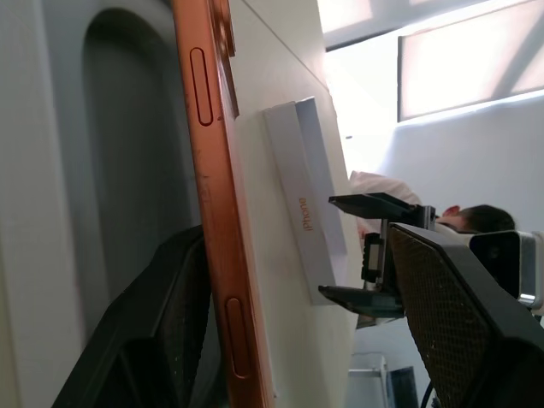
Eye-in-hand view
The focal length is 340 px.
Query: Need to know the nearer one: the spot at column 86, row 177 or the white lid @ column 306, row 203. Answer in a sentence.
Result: Weighing the spot at column 86, row 177 against the white lid @ column 306, row 203 for camera distance, the nearer is the spot at column 86, row 177.
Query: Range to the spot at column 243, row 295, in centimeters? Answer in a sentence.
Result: The estimated depth of the spot at column 243, row 295 from the camera is 7.4 centimeters.
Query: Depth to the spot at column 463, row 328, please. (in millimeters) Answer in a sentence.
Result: Seen from the camera, the spot at column 463, row 328 lies at a depth of 63 millimeters.
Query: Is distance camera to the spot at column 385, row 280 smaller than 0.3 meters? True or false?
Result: True.
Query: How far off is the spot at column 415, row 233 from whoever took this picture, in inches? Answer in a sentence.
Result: The spot at column 415, row 233 is at a depth of 3.4 inches.
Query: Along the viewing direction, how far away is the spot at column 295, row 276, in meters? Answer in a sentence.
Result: The camera sees the spot at column 295, row 276 at a depth of 0.328 meters.
